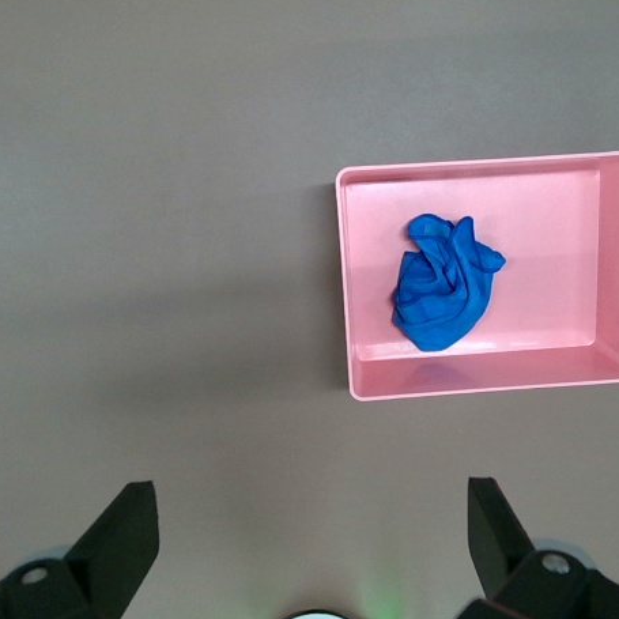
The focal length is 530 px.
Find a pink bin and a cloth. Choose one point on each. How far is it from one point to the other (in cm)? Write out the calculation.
Pink bin: pixel (569, 219), depth ≈ 61.8 cm
Cloth: pixel (442, 294), depth ≈ 60.6 cm
Difference across the image ≈ 17.6 cm
Depth difference = 61.8 − 60.6 = 1.2 cm
Straight-line distance = √(difference across the image² + depth difference²) = √(17.6² + 1.2²) = 17.6 cm
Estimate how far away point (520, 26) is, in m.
0.570
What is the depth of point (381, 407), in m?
0.656
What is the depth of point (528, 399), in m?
0.657
